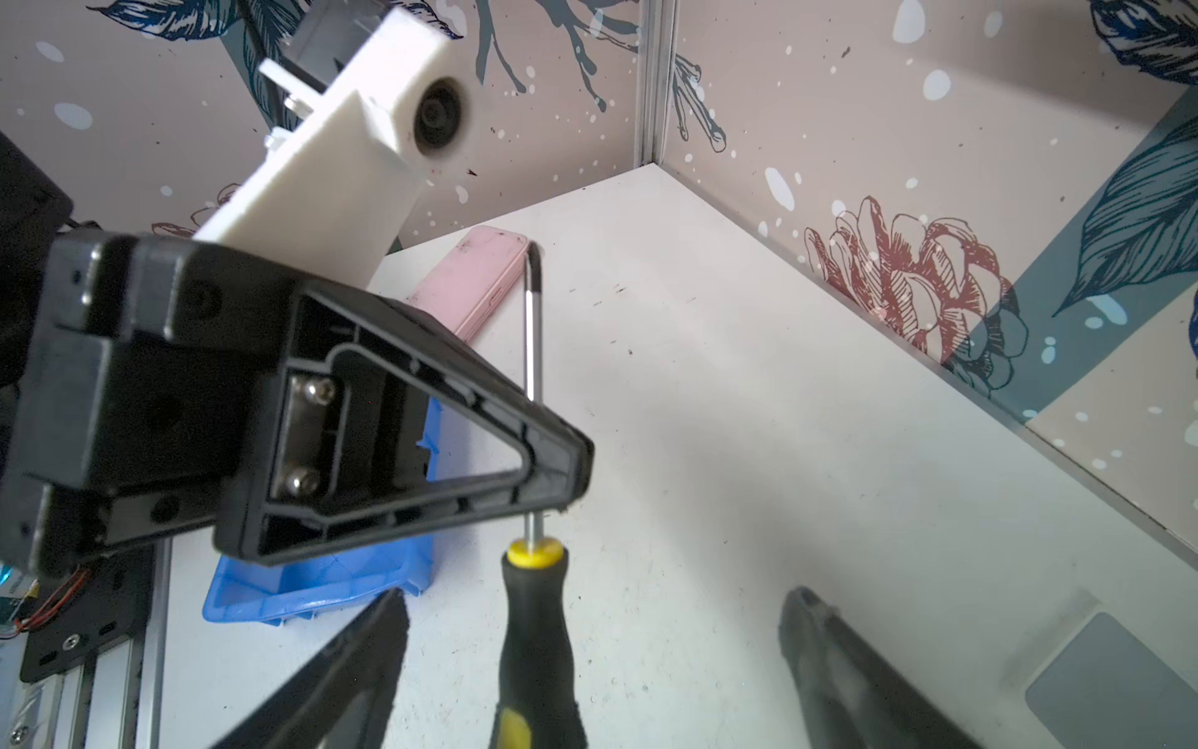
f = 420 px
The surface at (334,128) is 12 inches above the tabletop.
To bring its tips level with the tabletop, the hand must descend 10 inches.
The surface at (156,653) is 0 inches above the tabletop.
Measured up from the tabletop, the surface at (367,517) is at 10 inches.
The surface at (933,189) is 5 inches above the tabletop.
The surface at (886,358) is 0 inches above the tabletop.
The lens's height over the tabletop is 14 inches.
